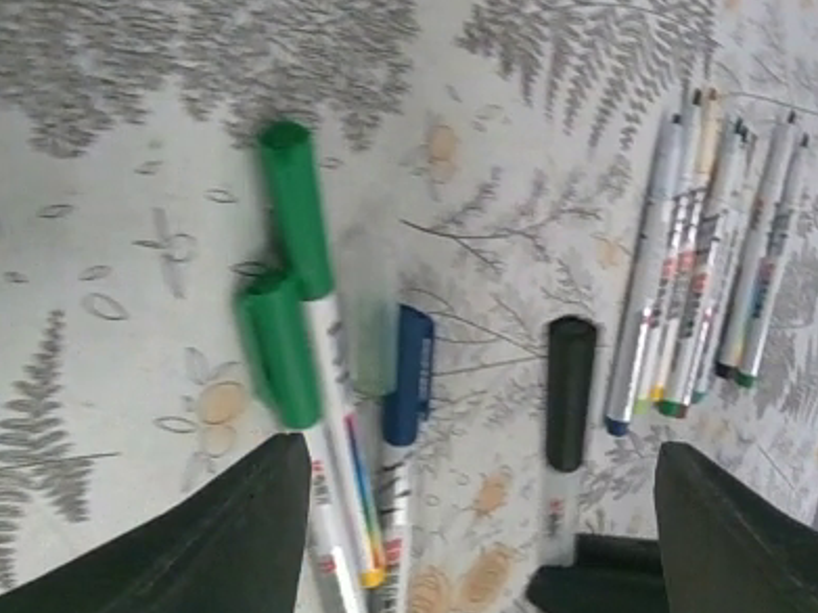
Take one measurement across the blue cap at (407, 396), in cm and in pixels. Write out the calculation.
Actual size ≈ 3.9 cm
Endpoints: (400, 443), (421, 313)
Size in pixels = √((421 - 400)² + (443 - 313)²) = 132 px
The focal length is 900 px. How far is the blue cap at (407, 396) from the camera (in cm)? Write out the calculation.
Depth = focal length · actual size / size in pixels = 900 · 3.9 / 132 = 26.6 cm
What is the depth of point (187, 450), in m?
0.215
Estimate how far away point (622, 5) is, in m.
0.304
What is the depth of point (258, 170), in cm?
20.8
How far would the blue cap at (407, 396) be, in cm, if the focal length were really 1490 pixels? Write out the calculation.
Depth = focal length · actual size / size in pixels = 1490 · 3.9 / 132 = 44.0 cm
